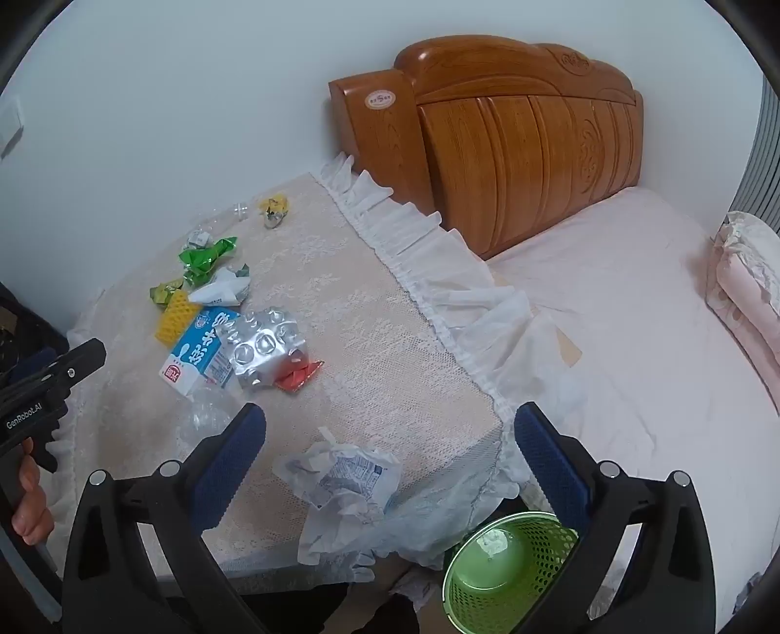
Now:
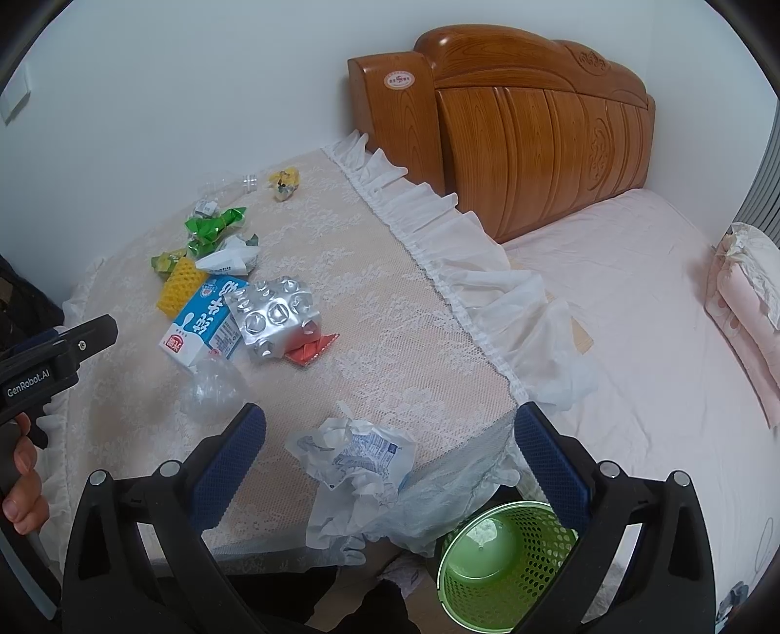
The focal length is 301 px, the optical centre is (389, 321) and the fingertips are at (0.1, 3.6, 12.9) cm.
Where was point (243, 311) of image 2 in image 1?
[232, 343]
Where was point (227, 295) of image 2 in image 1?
[219, 327]
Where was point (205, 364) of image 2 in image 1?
[201, 392]
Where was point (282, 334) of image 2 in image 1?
[270, 363]
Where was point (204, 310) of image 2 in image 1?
[198, 341]
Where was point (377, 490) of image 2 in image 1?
[360, 510]
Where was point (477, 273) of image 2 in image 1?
[460, 292]
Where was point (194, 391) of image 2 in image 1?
[191, 418]
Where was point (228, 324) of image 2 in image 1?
[221, 354]
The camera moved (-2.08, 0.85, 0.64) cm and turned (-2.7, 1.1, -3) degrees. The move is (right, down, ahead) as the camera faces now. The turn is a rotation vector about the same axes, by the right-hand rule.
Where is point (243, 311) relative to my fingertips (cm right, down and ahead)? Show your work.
In image 1: (232, 343)
Lens distortion: too large to triangulate
Depth ≈ 22.4 cm
Right of the camera ≈ -11.9 cm
Down from the camera ≈ -0.8 cm
From the fingertips = (right, down, depth) - fingertips = (-11.9, -0.8, 22.4) - (0.1, 3.6, 12.9) = (-12.0, -4.4, 9.5) cm
Between the fingers? no
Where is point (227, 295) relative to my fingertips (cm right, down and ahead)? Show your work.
In image 1: (219, 327)
Lens distortion: too large to triangulate
Depth ≈ 24.0 cm
Right of the camera ≈ -14.4 cm
Down from the camera ≈ -2.3 cm
From the fingertips = (right, down, depth) - fingertips = (-14.4, -2.3, 24.0) - (0.1, 3.6, 12.9) = (-14.5, -5.9, 11.1) cm
Between the fingers? no
